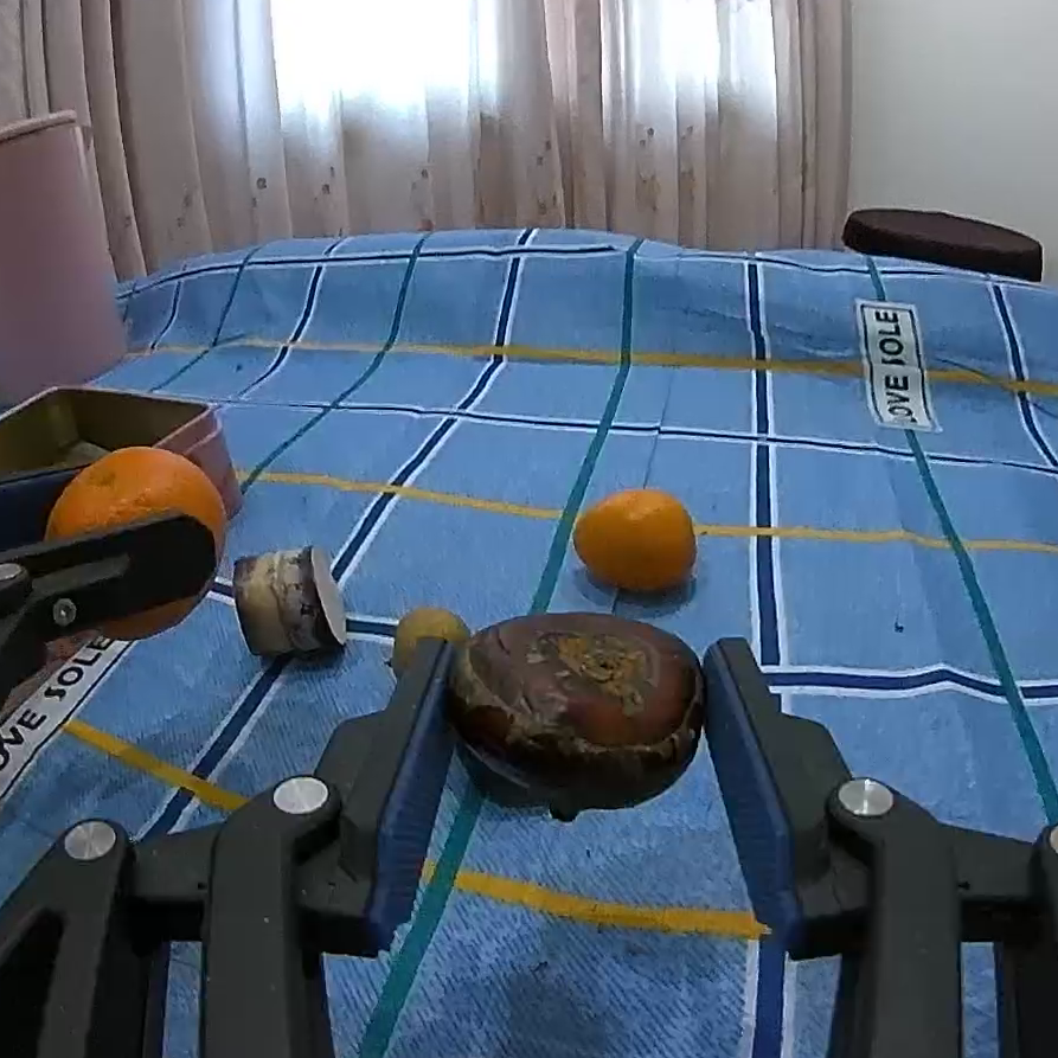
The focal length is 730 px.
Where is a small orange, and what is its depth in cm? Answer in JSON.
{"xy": [636, 539], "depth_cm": 23.5}
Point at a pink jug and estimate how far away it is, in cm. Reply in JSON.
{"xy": [12, 258], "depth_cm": 40.6}
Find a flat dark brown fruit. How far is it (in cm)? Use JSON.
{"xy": [575, 709], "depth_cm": 9.9}
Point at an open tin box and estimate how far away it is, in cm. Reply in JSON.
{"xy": [130, 418], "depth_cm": 31.8}
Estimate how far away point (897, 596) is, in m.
0.23
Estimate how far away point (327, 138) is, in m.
1.17
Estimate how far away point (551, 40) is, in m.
1.32
